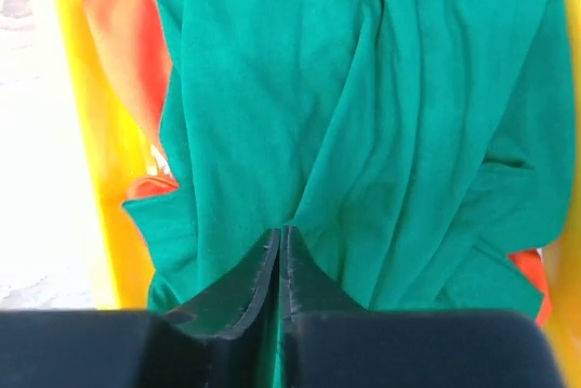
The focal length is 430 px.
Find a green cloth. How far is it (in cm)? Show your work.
Location: (370, 94)
Edges: (164, 112), (574, 118)
Size in the image = √((574 − 164)² + (118 − 112)²) = 410 px
Actual size ≈ 17.3 cm
Distance = focal length × actual size ÷ size in the image = 430 × 17.3 ÷ 410 = 18.1 cm
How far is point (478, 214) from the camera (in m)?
0.182
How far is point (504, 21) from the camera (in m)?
0.170
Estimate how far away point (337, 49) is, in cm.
17.3
